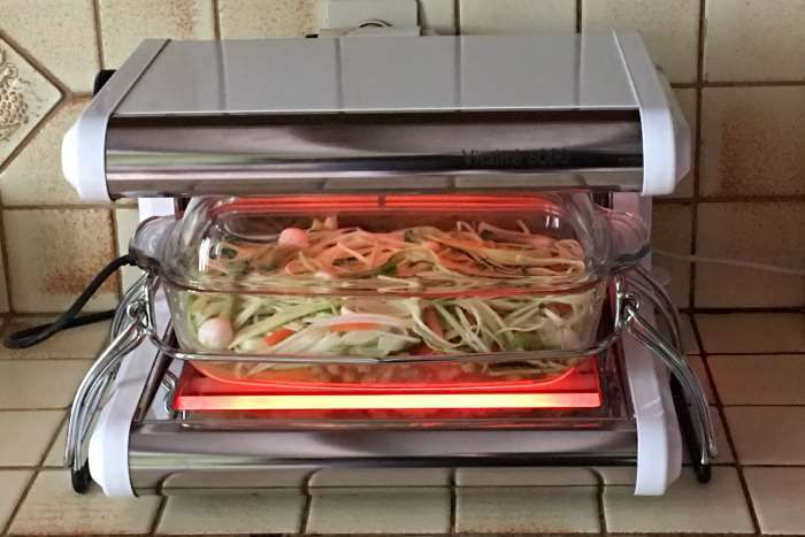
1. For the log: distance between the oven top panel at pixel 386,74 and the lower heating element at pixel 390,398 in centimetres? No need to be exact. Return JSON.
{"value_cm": 25}
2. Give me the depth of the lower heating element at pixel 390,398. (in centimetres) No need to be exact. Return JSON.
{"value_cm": 142}
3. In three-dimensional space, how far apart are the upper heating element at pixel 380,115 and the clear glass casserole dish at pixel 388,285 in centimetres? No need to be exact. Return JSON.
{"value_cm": 13}
